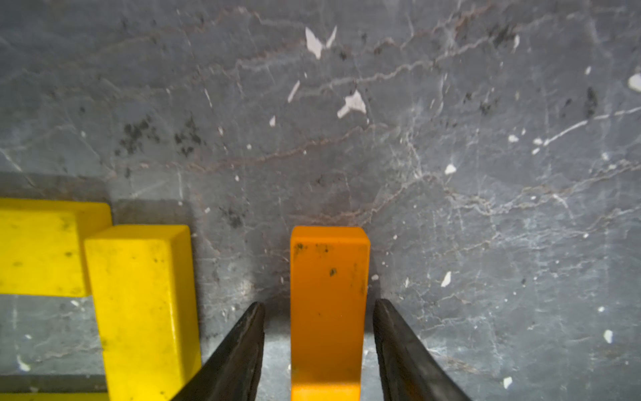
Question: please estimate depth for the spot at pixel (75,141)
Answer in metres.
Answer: 0.08m

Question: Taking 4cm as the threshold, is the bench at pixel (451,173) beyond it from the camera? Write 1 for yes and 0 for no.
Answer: 1

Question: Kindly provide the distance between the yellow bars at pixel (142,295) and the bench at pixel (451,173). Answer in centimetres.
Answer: 12cm

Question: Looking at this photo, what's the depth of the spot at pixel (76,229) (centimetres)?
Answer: 8cm

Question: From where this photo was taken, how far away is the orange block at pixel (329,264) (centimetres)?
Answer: 8cm

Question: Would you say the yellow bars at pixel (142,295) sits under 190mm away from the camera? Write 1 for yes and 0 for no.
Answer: 1

